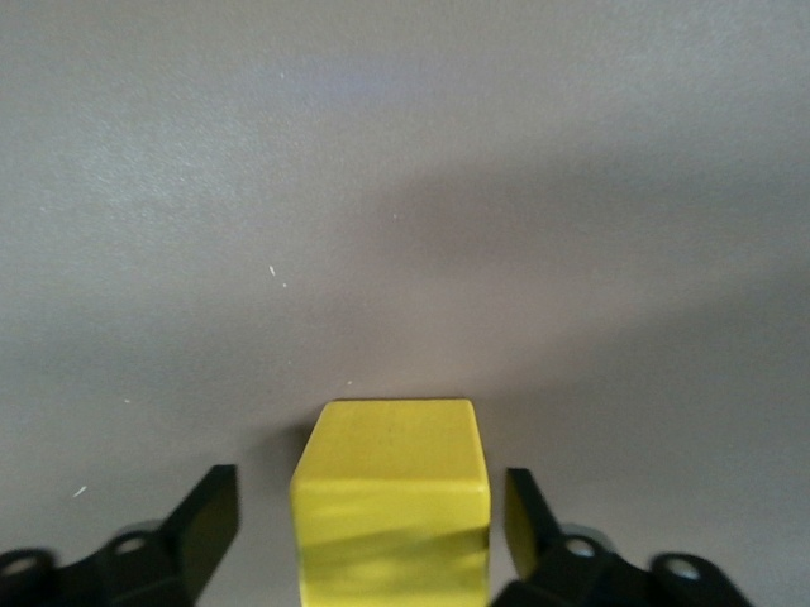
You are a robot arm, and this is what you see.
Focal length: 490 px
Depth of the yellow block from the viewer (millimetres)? About 123 mm.
